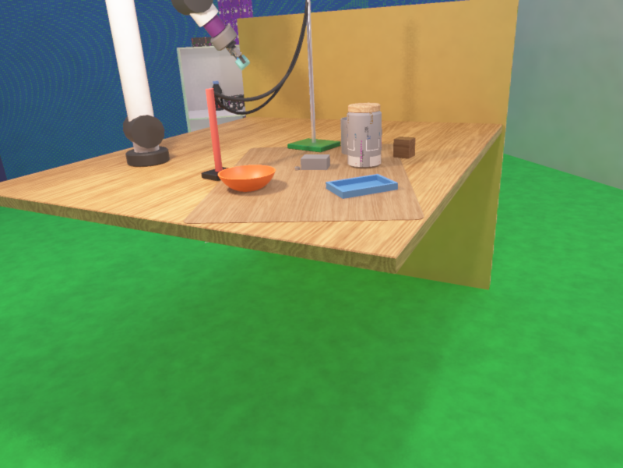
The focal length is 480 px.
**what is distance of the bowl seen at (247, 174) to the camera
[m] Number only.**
1.10

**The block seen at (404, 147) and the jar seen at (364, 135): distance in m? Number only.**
0.16

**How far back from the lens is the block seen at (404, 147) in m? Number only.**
1.25

